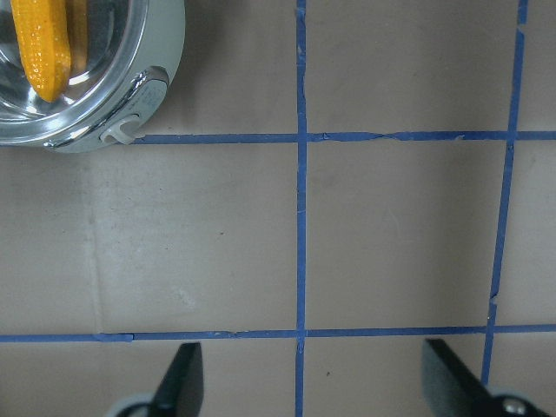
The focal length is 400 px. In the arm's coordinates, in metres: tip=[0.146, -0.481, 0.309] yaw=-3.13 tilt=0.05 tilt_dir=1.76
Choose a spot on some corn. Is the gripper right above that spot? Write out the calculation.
Corn: at (39, 19)
Going straight down, the gripper lands at: (288, 221)
Gap right in the picture: about -0.213 m
Gap up in the picture: about 0.197 m
Picture right, in the arm's axes = (cos(yaw), sin(yaw)) = (cos(-3.13), sin(-3.13)) = (-1.000, -0.012)
Picture up, in the arm's axes = (-sin(yaw), cos(yaw)) = (0.012, -1.000)
Move = gap right * picture right + gap up * picture up = -0.213 * (-1.000, -0.012) + 0.197 * (0.012, -1.000) = (0.215, -0.194) m
Target = tip + move = (0.146, -0.481) + (0.215, -0.194) = (0.361, -0.675) m
Distance to move = sqrt(0.215^2 + (-0.194)^2) = 0.290 m
Lined up (within 0.02 m)? 0.290 >= 0.02, so no
